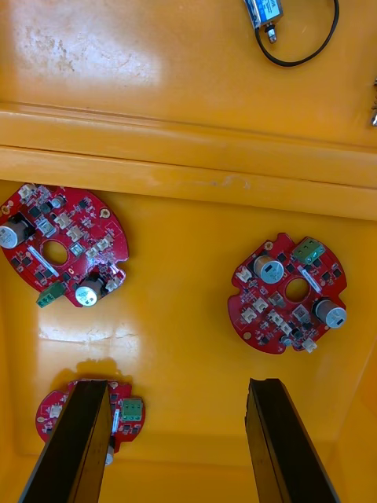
<question>Is the breadth of the circuit board seen at 261,315 smaller than 12 cm? Return a boolean.</question>
<answer>true</answer>
<question>Tell me the distance from the viewpoint to the green connector seen at 55,291. Measure in centimetres. Just the number.</question>
<answer>21.8</answer>
<question>Can you tell how far the circuit board seen at 261,315 is from the camera in centimetres? Just the number.</question>
<answer>22.4</answer>
